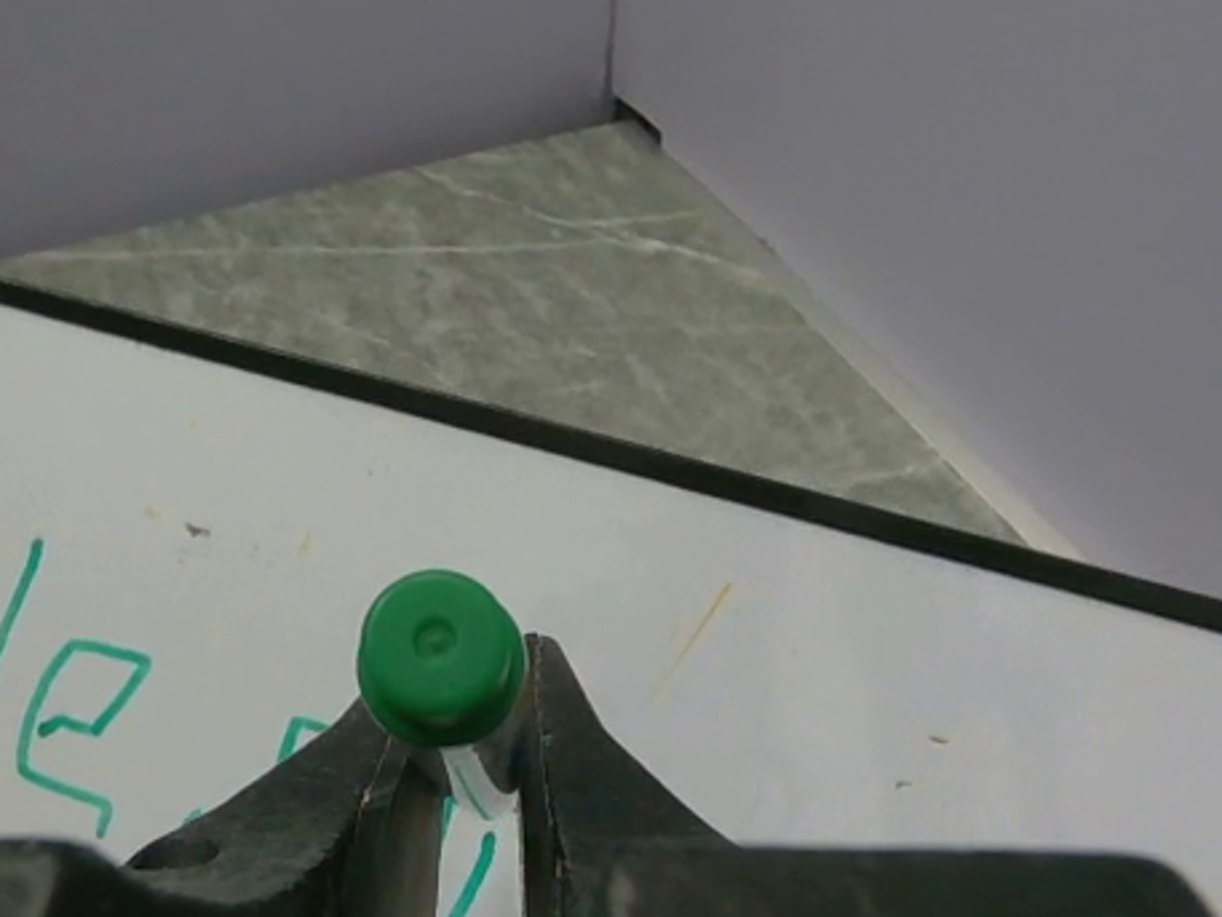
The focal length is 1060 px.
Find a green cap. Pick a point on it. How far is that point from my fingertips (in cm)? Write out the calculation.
Where the fingertips would meet: pixel (482, 664), depth ≈ 14.9 cm
Green cap: pixel (437, 645), depth ≈ 9.5 cm
Forward = object depth - fingertip depth = 9.5 - 14.9 = -5.4 cm
Right of the fingertips ≈ -0.2 cm
Down from the fingertips ≈ -0.8 cm
Straight-line distance = √(forward² + right² + down²) = √((-5.4)² + (-0.2)² + (-0.8)²) = 5.5 cm
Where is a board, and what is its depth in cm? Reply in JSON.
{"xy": [33, 560], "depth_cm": 21.6}
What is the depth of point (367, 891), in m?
0.077
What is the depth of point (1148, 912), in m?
0.033
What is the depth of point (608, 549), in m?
0.197
